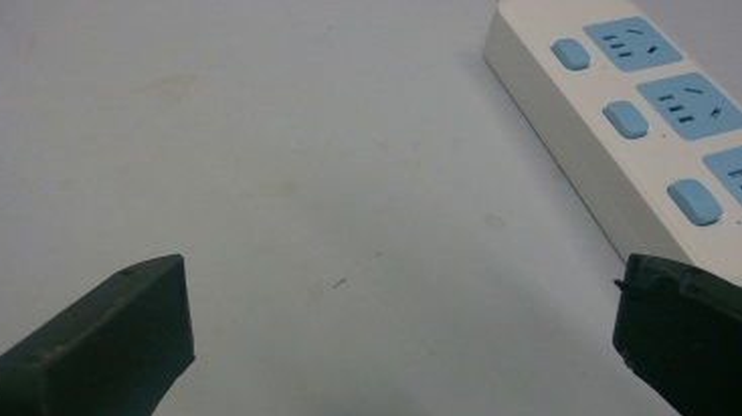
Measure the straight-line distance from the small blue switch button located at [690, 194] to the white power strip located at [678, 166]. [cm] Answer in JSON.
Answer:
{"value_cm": 1.6}
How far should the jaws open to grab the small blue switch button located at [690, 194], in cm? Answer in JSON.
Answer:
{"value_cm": 1.8}
